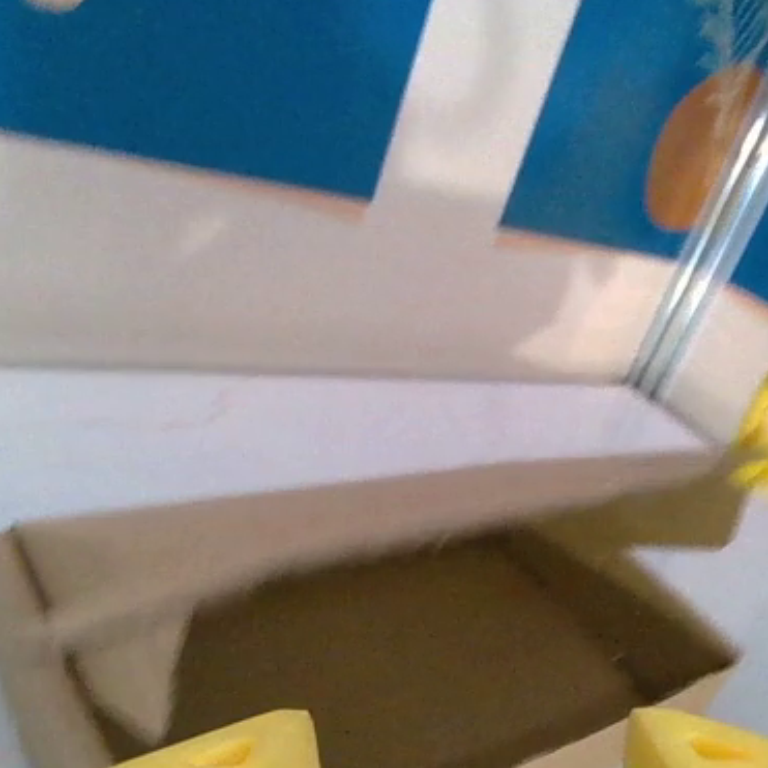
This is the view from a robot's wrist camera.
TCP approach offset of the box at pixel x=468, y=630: 26.6 centimeters
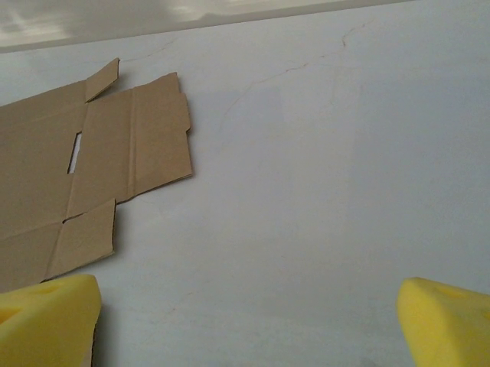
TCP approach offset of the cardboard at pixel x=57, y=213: 12.4 centimeters
